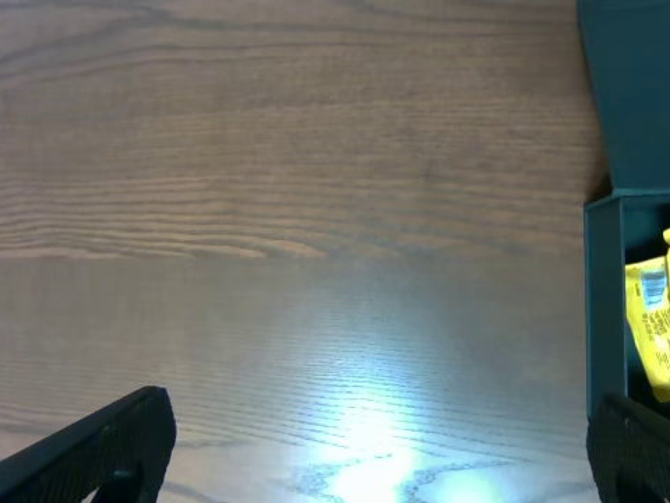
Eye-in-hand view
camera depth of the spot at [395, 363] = 41.0 cm.
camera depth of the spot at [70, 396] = 51.2 cm.
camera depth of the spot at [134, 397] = 8.9 cm.
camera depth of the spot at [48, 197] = 51.9 cm.
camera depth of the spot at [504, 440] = 38.3 cm.
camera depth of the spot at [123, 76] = 49.2 cm.
